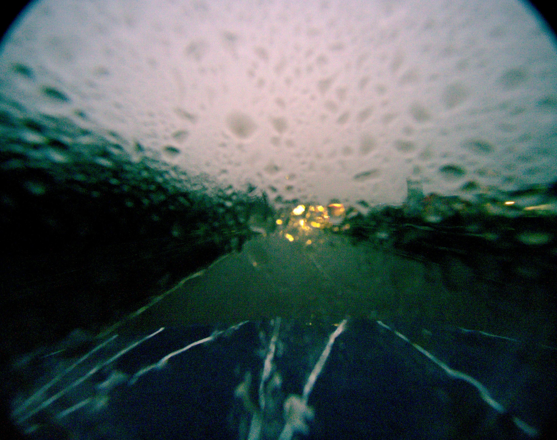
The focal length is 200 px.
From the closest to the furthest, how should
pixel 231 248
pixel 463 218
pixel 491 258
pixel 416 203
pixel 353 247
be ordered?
1. pixel 491 258
2. pixel 353 247
3. pixel 231 248
4. pixel 463 218
5. pixel 416 203

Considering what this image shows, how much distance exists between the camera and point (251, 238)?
59.2ft

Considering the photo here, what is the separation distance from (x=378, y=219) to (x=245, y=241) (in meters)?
41.6

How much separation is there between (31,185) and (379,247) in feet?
106

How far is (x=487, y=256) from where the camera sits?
5.57 metres

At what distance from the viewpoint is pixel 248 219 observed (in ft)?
231

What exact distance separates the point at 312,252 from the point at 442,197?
231ft

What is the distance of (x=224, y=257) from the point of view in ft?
30.6

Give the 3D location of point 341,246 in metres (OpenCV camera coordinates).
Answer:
(3.70, 1.48, 11.71)

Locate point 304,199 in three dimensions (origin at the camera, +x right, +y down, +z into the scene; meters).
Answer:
(0.45, -0.41, 3.55)

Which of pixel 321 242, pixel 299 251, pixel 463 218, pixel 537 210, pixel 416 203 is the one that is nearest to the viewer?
pixel 299 251

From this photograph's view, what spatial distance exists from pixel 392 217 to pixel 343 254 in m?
38.8

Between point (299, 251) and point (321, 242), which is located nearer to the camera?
point (299, 251)

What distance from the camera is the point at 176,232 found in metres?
32.0

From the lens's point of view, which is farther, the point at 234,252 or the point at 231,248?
the point at 231,248

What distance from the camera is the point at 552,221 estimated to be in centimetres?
1849

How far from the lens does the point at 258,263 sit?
766 cm

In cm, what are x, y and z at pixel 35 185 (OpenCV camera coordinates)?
(-2505, -378, 2006)

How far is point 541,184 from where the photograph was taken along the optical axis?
6635 centimetres

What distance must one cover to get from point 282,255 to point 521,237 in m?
7.59

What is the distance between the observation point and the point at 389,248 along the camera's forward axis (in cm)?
1010

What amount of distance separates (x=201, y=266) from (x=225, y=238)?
4.10 meters

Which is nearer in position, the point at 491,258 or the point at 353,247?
the point at 491,258
